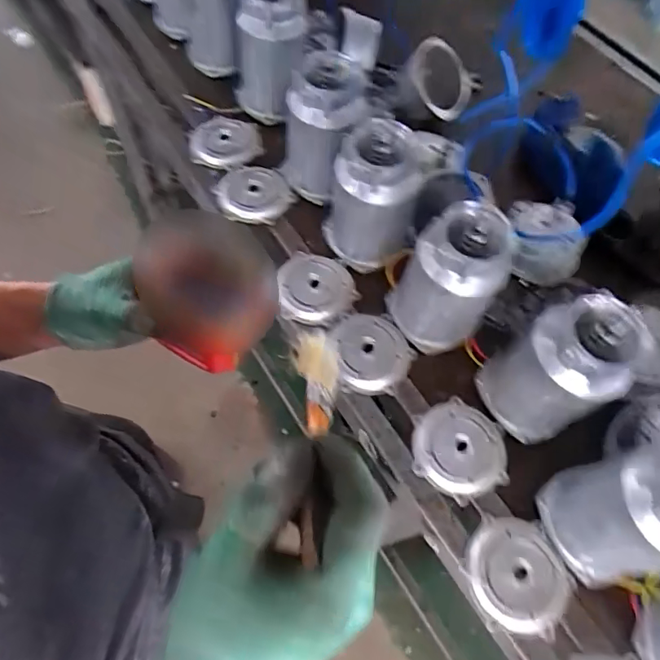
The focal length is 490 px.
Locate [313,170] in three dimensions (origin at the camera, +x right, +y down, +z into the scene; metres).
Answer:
(-0.029, -0.279, 0.852)

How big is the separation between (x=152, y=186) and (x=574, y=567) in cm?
171.4

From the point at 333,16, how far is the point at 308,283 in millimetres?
584

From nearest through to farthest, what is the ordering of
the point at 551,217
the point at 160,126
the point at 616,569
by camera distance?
1. the point at 616,569
2. the point at 551,217
3. the point at 160,126

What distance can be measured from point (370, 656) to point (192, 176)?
1.19 metres

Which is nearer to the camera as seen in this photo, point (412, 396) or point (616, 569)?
point (616, 569)

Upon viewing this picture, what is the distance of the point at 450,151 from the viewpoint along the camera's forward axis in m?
0.88

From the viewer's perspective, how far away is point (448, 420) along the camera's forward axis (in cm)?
69.1

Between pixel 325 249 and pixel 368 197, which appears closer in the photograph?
pixel 368 197

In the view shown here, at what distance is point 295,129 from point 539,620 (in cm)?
78.3

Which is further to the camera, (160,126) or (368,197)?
(160,126)

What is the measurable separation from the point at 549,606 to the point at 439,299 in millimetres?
407

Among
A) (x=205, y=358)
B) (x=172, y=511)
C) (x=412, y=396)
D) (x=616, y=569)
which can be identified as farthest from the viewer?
(x=412, y=396)

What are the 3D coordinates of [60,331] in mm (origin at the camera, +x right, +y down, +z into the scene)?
(-230, 1, 415)

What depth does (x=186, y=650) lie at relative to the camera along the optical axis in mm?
215

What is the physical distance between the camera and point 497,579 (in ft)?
1.96

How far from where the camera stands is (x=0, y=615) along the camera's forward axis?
21.3cm

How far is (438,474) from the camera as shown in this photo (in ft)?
2.17

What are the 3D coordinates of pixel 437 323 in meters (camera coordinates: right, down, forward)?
(0.159, -0.010, 0.717)

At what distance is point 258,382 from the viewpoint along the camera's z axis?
163.9 cm

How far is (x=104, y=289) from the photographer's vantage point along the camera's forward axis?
1.297ft

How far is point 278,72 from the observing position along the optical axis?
2.815 ft

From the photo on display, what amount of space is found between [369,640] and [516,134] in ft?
3.92
